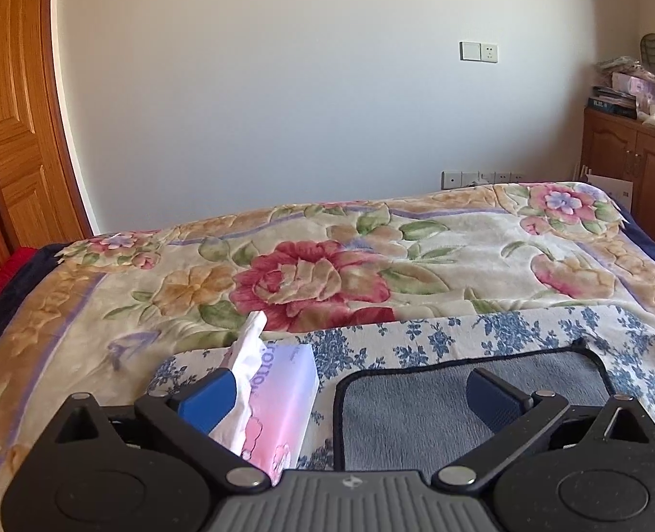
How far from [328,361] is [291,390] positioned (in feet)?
0.35

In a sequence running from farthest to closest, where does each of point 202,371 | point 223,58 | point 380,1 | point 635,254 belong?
point 223,58 > point 380,1 > point 635,254 > point 202,371

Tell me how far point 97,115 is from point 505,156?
1.90m

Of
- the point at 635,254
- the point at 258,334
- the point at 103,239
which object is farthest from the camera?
the point at 103,239

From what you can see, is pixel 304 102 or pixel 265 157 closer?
pixel 304 102

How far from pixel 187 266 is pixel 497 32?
4.851ft

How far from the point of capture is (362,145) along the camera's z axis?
144.3 centimetres

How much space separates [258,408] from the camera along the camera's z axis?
27.2 cm

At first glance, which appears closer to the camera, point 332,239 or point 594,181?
point 332,239

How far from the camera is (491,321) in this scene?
1.325ft

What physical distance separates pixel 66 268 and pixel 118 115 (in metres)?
1.06

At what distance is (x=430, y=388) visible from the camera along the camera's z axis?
32.9 centimetres

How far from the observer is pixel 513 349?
0.37 m

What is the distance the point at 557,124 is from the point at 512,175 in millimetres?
353

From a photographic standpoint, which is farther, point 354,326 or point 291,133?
point 291,133

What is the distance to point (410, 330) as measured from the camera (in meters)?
0.42

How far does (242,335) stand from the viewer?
0.30m

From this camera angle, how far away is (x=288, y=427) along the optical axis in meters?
0.27

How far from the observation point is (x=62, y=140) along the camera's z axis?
4.252 feet

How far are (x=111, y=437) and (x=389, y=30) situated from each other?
5.003ft

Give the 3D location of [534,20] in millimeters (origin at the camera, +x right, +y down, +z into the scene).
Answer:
(872, -1103, 1099)

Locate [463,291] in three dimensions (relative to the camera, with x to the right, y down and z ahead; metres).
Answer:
(0.204, 0.038, 0.514)

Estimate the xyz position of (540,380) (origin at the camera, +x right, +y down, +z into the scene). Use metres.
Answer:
(0.218, 0.116, 0.308)
